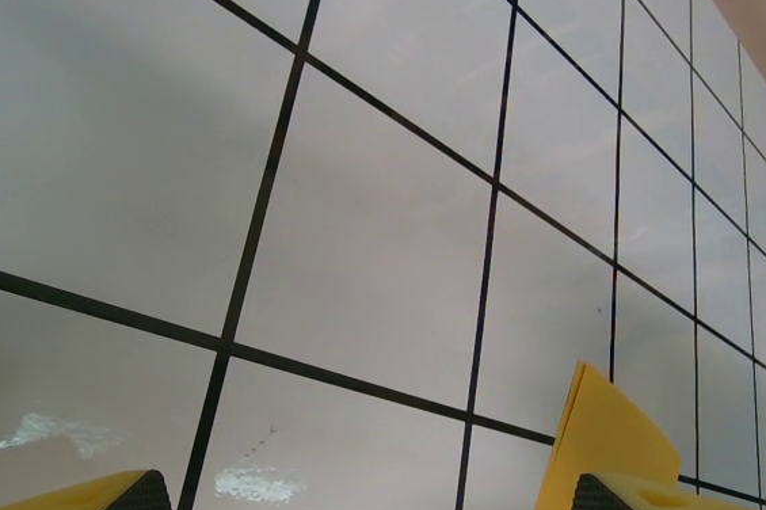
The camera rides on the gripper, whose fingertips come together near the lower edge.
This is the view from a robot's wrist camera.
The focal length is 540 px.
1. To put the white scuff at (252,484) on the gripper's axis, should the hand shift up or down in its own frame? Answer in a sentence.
In the tool frame, pointing straight at the white scuff at (252,484) requires the gripper to move down.
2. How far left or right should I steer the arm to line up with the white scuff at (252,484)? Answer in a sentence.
The arm's lateral step to align the jaws with the white scuff at (252,484) is 3.2 centimeters to the left.
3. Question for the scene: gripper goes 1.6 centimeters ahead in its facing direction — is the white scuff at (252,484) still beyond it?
Yes
